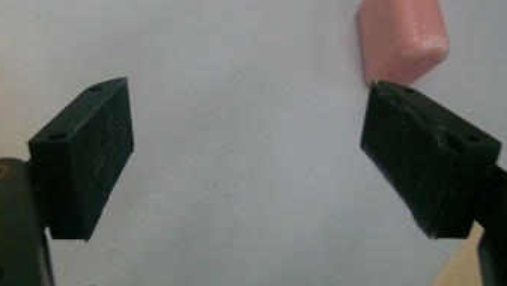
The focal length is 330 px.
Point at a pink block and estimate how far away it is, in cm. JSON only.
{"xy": [403, 30], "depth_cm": 19.4}
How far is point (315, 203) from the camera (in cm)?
19.5
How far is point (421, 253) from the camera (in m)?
0.189
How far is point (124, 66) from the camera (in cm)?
22.0
